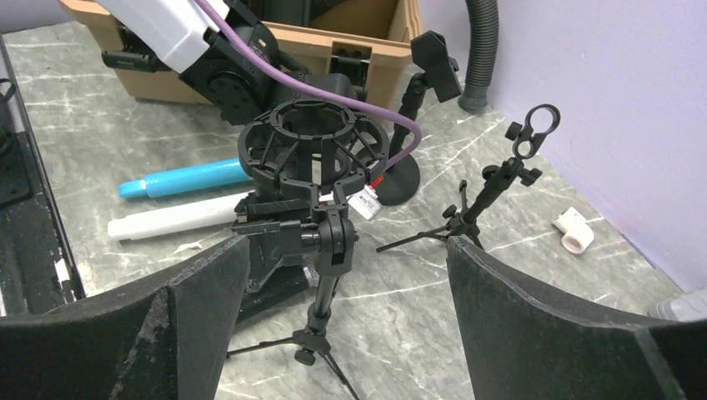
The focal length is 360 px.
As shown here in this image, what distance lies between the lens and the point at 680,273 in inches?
21.72

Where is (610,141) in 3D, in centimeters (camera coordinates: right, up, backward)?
(38.8, 8.8, -55.5)

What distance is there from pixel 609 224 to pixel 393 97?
1.371ft

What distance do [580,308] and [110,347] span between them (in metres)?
0.094

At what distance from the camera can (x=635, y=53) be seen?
1.582ft

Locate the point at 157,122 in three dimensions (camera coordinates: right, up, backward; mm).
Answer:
(-313, 116, -555)

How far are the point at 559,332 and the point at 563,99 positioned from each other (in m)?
0.633

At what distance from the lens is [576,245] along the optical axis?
0.540 meters

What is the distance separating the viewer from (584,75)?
0.548 m

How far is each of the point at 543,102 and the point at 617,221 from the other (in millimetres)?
234

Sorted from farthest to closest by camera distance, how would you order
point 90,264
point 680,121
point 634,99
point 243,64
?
point 634,99
point 680,121
point 90,264
point 243,64

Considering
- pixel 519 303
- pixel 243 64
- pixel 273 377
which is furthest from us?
pixel 273 377

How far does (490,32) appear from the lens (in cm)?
58.7

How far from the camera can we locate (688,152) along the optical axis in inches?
18.85

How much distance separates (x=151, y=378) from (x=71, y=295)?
0.445m

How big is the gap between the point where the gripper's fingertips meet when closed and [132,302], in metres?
0.084

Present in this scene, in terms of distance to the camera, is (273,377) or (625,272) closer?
(273,377)

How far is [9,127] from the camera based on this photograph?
502 mm

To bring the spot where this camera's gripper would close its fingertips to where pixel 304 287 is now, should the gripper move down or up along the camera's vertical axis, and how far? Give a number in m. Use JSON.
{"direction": "down", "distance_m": 0.091}

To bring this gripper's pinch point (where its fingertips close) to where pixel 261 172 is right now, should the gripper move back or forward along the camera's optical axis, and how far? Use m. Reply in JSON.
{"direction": "forward", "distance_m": 0.078}

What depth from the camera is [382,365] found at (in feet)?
1.410

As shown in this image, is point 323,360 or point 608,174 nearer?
point 323,360

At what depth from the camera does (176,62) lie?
11.46 inches

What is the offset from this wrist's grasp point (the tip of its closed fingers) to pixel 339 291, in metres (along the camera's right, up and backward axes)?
(-0.021, -0.101, -0.318)

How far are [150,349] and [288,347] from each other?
14.66 inches

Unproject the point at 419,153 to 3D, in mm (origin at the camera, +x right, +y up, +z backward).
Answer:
(100, 75, -607)

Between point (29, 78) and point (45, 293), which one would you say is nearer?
point (45, 293)
